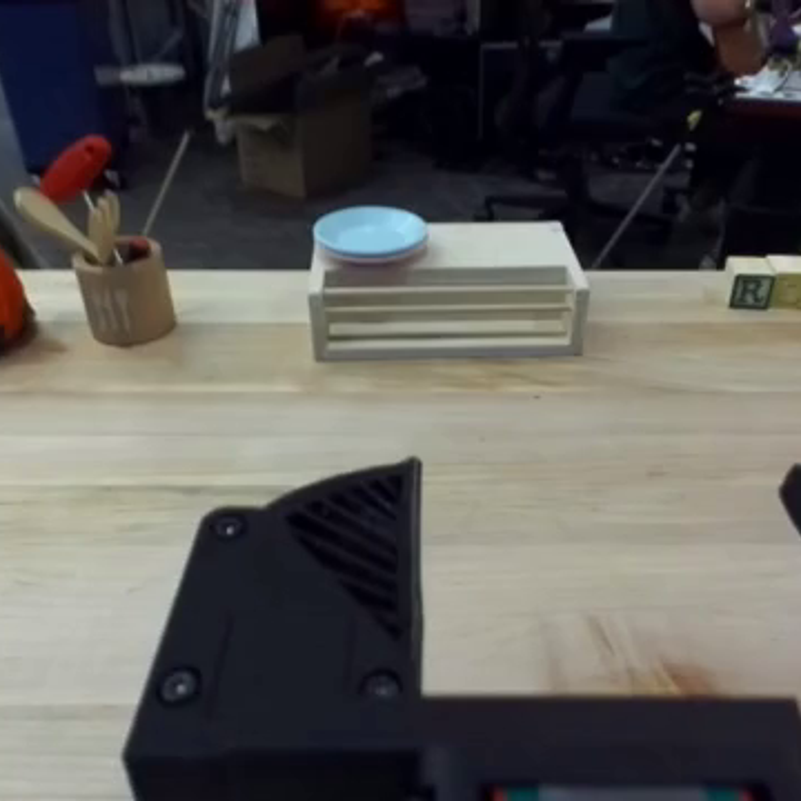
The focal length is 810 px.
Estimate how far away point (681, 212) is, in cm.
299.9
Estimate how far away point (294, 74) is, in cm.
307.1
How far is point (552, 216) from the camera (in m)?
2.91
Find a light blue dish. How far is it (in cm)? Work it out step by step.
Position in the image: (366, 232)
Opposite edges: (314, 232), (426, 232)
Span in the image = 426 − 314 = 112 px
Real span ≈ 7.8 cm
Depth = focal length × real span / span in the image = 810 × 7.8 / 112 = 56.4 cm
